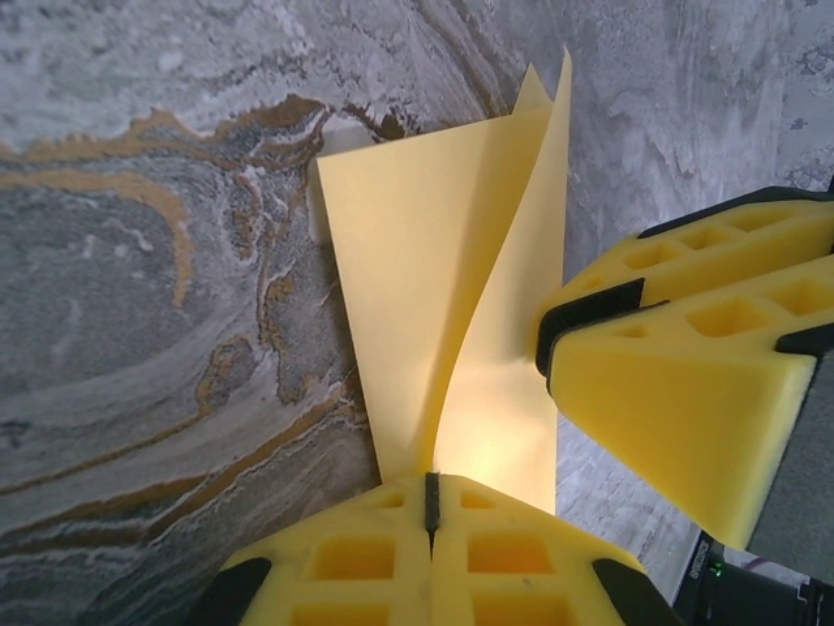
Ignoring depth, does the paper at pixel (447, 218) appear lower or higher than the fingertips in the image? higher
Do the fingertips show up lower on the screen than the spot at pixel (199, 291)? yes
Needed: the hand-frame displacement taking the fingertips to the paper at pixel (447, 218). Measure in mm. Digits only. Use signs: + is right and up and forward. 3, 47, 23
